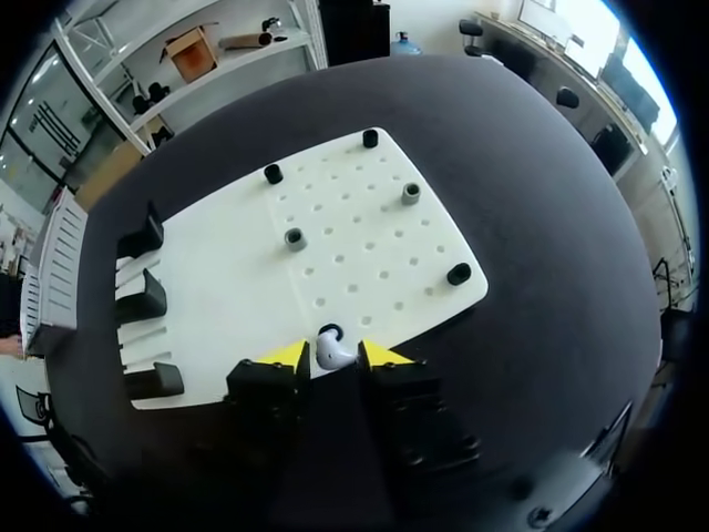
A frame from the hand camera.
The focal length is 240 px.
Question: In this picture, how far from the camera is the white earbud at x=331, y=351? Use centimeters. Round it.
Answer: 9 cm.

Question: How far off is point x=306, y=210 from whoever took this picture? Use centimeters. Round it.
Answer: 16 cm.

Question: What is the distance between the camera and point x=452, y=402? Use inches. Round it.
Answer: 4 in.

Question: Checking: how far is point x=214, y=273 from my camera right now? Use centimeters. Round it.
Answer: 15 cm.

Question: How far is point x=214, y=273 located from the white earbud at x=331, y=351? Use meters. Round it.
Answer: 0.10 m.

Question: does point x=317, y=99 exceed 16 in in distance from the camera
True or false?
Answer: False.

